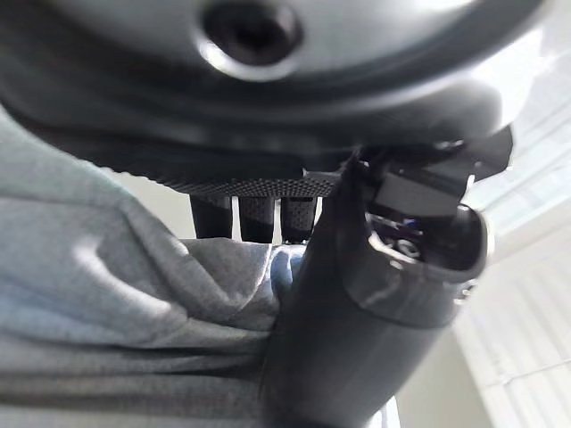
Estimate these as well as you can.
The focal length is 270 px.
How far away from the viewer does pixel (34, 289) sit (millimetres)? approximately 99 mm
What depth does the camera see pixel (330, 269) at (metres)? approximately 0.068 m
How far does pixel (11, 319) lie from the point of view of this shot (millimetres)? approximately 92 mm
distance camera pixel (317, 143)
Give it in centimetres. approximately 5.6 cm
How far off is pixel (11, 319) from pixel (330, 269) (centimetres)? approximately 11.3 cm
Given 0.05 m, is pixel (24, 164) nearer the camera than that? no
